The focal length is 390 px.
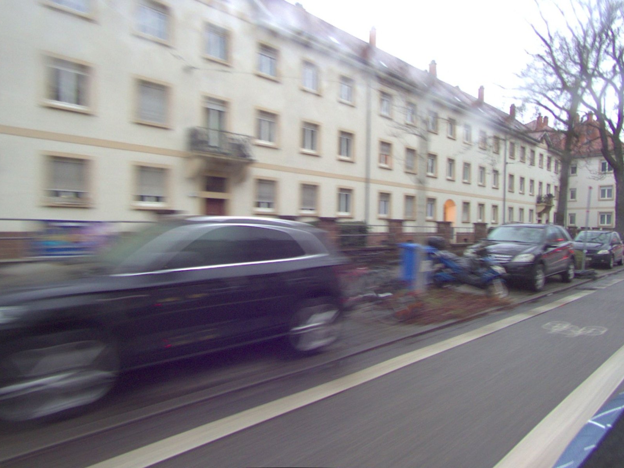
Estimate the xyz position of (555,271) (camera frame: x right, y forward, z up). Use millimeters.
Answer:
(6784, 11284, -1017)

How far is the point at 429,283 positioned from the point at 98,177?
11.0m

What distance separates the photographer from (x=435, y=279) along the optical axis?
9766 mm

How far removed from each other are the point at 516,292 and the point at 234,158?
1074 cm

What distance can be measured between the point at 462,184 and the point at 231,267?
2955 centimetres

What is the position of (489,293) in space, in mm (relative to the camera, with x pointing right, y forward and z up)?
(4121, 9293, -1318)

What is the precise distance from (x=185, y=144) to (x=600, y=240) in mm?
17703

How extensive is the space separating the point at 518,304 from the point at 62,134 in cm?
1360

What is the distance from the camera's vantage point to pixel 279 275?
14.2 feet

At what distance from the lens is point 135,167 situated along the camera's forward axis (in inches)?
532

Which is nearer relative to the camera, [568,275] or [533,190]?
[568,275]

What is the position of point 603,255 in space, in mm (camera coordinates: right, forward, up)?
(11968, 16671, -845)

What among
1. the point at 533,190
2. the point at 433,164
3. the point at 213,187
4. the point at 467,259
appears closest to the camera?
the point at 467,259

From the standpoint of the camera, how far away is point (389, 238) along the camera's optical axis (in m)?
14.7

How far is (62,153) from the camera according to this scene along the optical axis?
471 inches

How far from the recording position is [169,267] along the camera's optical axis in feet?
11.3

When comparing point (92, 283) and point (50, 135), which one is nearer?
point (92, 283)

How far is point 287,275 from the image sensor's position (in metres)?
4.48

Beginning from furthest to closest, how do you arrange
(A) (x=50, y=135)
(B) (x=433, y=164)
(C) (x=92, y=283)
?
(B) (x=433, y=164) > (A) (x=50, y=135) > (C) (x=92, y=283)

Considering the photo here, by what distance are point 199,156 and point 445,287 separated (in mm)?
9782

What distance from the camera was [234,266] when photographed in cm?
412

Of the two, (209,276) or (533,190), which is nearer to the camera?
(209,276)

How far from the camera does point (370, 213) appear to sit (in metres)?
22.9
